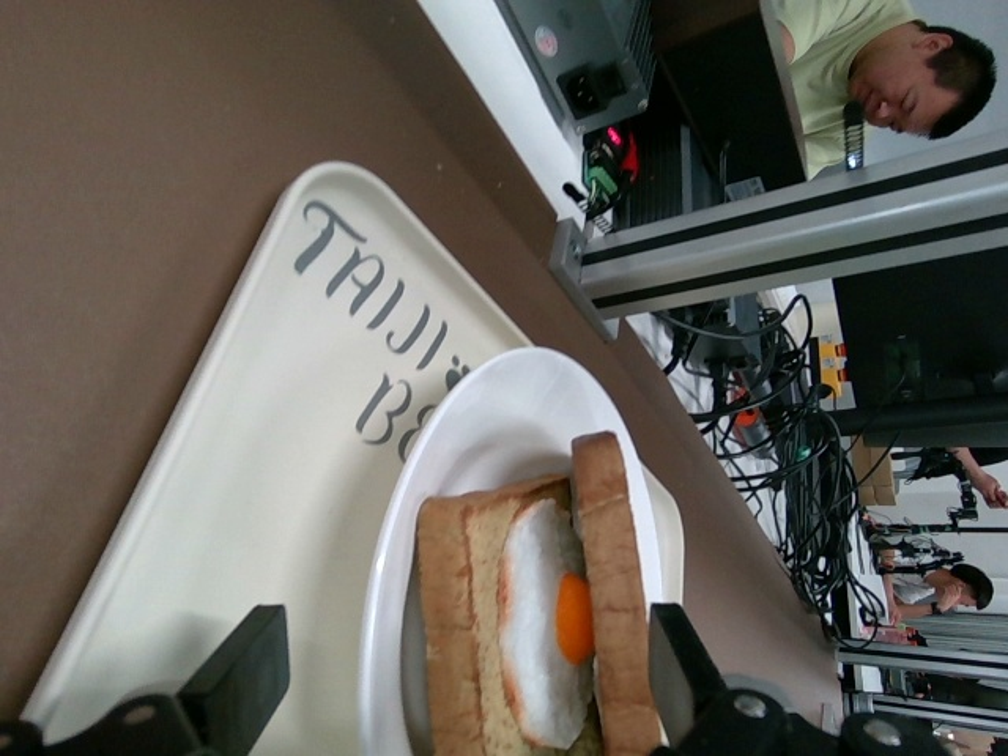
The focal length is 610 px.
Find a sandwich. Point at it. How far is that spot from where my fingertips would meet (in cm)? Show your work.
Where the fingertips would meet: pixel (470, 615), depth ≈ 16.4 cm
Sandwich: pixel (533, 605), depth ≈ 22.1 cm
Forward = object depth - fingertip depth = 22.1 - 16.4 = 5.7 cm
Right of the fingertips ≈ 1.9 cm
Down from the fingertips ≈ 1.8 cm
Straight-line distance = √(forward² + right² + down²) = √(5.7² + 1.9² + 1.8²) = 6.3 cm
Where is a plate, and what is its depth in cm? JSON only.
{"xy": [506, 426], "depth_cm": 26.5}
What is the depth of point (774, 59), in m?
0.409
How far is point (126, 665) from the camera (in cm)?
13.8
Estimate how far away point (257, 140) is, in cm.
19.4
